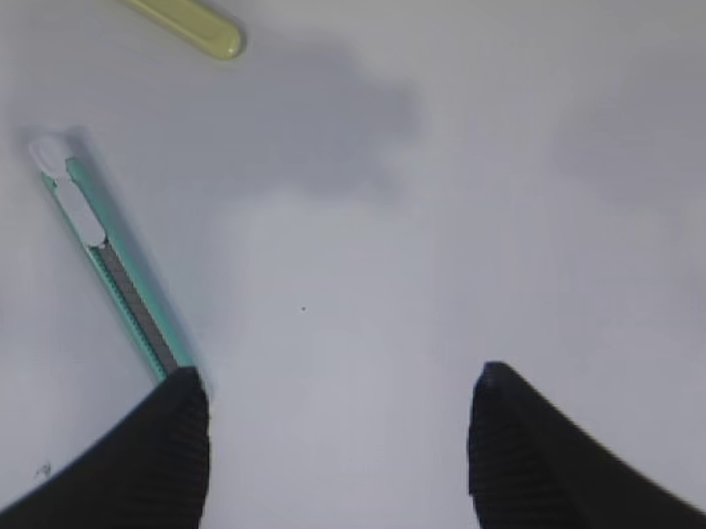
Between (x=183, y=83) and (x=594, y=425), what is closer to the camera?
(x=183, y=83)

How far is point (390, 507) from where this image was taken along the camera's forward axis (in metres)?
0.295

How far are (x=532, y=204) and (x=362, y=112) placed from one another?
8.5cm

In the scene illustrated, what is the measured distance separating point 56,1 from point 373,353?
19.8cm

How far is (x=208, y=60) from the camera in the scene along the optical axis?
27.2 cm

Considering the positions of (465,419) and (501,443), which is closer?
(501,443)

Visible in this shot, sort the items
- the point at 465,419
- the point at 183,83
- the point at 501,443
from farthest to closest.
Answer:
1. the point at 465,419
2. the point at 183,83
3. the point at 501,443

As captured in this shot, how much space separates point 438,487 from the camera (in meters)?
0.296

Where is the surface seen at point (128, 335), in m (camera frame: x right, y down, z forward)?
(-0.096, 0.030, 0.279)

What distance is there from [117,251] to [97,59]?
80mm

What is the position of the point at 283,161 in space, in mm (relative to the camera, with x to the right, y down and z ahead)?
(-30, -44, 278)

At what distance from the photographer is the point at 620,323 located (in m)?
0.297

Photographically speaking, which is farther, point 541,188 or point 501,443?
point 541,188

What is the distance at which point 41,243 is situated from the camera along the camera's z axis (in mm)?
273

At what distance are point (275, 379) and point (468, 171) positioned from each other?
12.4cm

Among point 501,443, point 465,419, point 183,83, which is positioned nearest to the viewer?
point 501,443

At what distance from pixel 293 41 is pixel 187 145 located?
6.3 cm

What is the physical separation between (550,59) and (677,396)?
0.161m

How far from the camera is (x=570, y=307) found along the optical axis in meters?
0.294

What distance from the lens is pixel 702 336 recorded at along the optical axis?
301 mm

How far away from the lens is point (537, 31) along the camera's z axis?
11.14 inches

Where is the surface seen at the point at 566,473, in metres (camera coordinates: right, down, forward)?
(0.026, 0.026, 0.082)

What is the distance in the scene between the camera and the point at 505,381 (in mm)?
108
